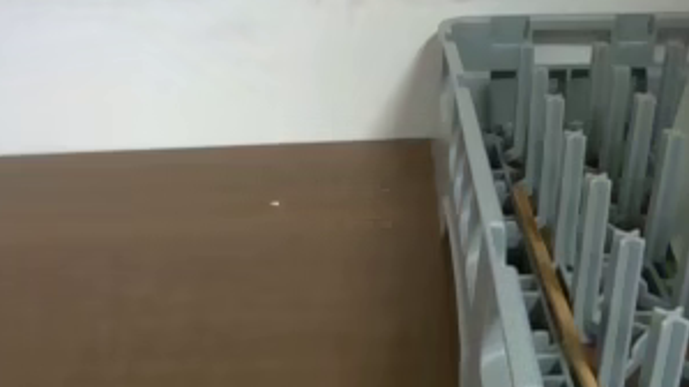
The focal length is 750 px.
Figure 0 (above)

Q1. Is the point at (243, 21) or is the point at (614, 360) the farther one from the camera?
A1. the point at (243, 21)

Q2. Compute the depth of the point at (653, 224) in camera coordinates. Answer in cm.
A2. 41.2 centimetres

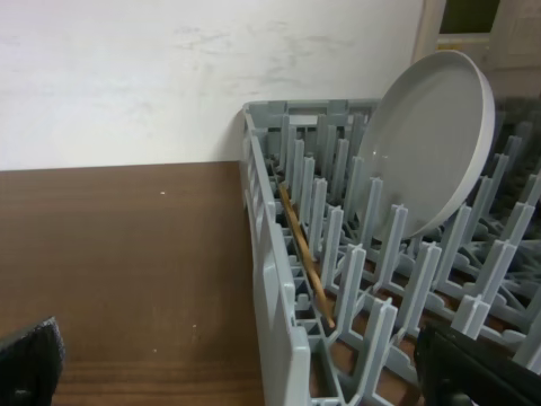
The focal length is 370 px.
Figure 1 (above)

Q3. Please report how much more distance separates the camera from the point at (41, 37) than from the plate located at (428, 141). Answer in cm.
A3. 11.0 centimetres

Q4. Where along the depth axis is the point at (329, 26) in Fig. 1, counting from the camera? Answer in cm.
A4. 54.2 centimetres

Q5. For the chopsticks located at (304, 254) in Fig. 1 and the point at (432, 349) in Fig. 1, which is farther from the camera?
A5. the chopsticks located at (304, 254) in Fig. 1

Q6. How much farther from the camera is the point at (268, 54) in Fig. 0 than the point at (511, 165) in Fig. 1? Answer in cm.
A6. 10.5 centimetres

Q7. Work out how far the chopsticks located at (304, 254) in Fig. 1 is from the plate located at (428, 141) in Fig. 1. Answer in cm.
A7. 16.2 centimetres

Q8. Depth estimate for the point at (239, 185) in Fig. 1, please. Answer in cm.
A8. 54.5 centimetres

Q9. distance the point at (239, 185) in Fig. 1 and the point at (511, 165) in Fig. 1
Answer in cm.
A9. 35.4 centimetres

